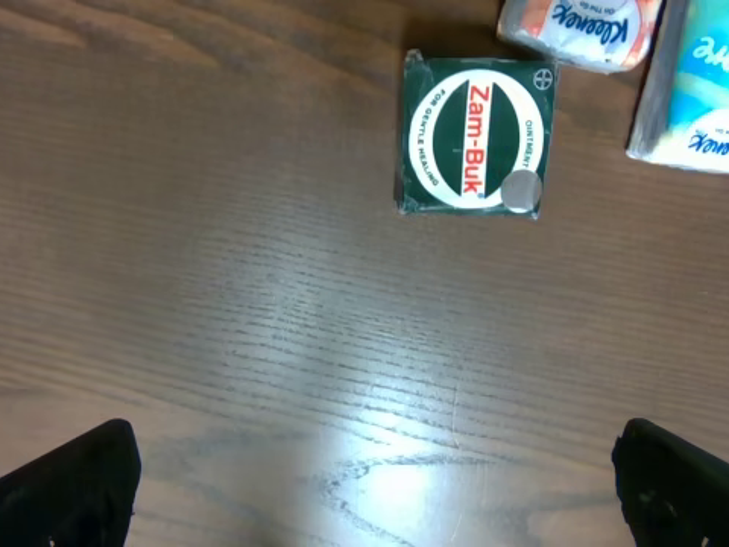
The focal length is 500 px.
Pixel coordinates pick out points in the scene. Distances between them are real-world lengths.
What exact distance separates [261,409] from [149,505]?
9.7 cm

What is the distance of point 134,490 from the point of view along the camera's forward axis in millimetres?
100

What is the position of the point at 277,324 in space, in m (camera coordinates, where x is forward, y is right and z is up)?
(0.254, -0.045, -0.026)

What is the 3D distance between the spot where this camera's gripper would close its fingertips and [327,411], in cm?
17.7

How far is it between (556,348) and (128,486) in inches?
8.32

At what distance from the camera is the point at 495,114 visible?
0.199m

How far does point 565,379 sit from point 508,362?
3.2 cm

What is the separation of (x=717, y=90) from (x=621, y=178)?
0.169ft

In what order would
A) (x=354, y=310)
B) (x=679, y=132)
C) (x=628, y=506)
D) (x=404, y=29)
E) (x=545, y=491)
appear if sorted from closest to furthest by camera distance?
(x=628, y=506)
(x=679, y=132)
(x=404, y=29)
(x=354, y=310)
(x=545, y=491)

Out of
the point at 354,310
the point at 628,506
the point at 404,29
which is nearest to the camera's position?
the point at 628,506

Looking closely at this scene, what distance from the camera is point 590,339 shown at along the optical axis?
0.248m

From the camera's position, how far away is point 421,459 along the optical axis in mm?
272

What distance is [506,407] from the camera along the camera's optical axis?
26.1 cm

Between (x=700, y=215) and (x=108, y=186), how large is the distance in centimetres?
28.2

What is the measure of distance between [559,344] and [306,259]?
0.135 m

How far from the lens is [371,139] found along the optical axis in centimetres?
22.6

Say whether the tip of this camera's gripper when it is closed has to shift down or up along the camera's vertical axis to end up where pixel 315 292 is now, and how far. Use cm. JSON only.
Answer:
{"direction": "up", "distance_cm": 2.4}

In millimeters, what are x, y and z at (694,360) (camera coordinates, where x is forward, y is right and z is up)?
(249, 170, -45)

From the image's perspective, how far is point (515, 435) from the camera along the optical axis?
0.265m

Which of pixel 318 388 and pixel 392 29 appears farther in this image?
pixel 318 388

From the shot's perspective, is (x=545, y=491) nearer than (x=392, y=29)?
No

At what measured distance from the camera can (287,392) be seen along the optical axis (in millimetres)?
264

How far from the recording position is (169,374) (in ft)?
0.868

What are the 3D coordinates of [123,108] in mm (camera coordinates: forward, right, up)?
(227, -111, 76)

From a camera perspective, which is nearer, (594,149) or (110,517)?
(110,517)

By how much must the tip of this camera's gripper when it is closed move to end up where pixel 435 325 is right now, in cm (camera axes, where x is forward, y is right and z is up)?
(15.5, 3.6, 0.7)

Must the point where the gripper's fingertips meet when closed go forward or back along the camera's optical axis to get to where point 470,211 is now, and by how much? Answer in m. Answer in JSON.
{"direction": "forward", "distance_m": 0.113}
